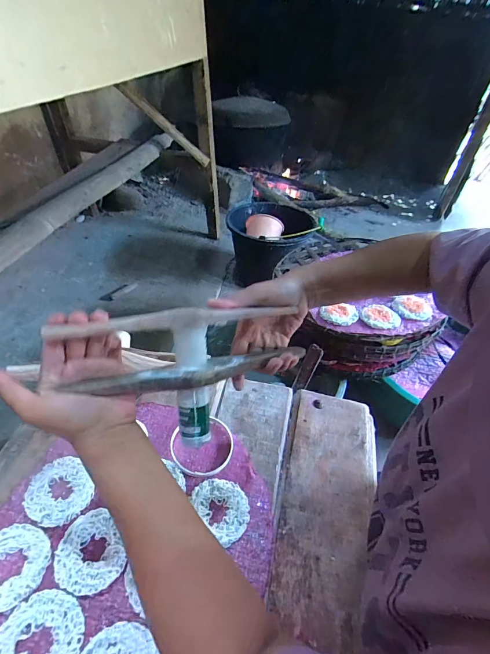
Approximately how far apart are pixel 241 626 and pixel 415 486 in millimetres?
182

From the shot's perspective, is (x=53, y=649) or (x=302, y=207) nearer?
(x=53, y=649)

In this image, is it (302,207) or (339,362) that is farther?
(302,207)

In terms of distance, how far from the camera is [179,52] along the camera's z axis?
3.077 ft

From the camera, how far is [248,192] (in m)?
1.800

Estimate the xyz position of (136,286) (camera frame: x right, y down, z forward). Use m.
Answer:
(-0.398, -0.151, 1.225)

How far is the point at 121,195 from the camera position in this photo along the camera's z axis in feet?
5.463

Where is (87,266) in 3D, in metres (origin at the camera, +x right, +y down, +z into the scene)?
(-0.644, -0.245, 1.357)

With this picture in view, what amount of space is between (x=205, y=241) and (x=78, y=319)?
133.7 cm

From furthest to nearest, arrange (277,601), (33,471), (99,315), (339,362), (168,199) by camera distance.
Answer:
(168,199) → (339,362) → (33,471) → (277,601) → (99,315)

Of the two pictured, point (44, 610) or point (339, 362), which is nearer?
point (44, 610)

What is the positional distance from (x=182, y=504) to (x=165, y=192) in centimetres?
193.9

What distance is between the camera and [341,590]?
0.377 meters

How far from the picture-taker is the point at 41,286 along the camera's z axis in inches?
49.62

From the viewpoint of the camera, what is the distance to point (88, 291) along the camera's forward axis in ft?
4.124

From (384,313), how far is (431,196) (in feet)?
5.978

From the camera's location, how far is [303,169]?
215.6 centimetres

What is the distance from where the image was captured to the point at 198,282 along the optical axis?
1333 millimetres

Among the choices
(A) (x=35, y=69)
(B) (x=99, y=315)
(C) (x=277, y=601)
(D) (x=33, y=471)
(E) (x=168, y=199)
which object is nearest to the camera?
(B) (x=99, y=315)

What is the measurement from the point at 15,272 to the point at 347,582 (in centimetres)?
144.3

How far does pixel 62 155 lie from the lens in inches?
56.03

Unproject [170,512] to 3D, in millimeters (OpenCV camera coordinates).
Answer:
(-63, 156, 280)

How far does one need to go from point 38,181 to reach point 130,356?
126.5cm
